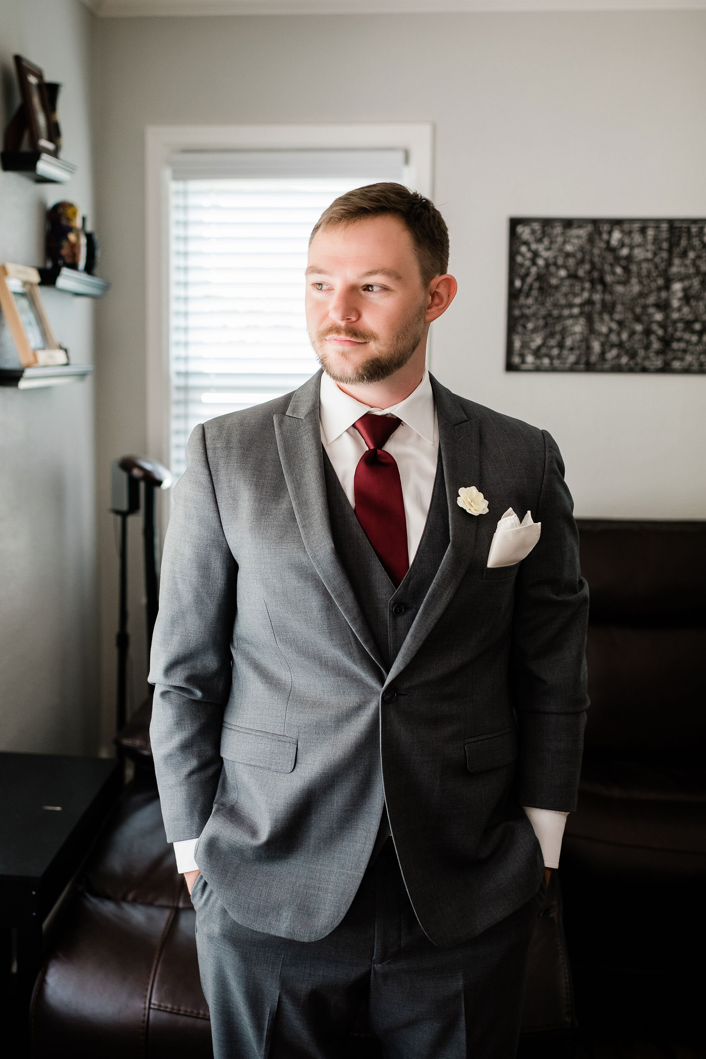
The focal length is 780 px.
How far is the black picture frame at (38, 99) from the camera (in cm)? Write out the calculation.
Edges: (28, 59), (45, 153)
Physical size ≈ 25.8 cm
Apparent size = √((45 - 28)² + (153 - 59)²) = 96 px
Distance from the camera = focal length · physical size / apparent size = 780 · 25.8 / 96 = 209.6 cm
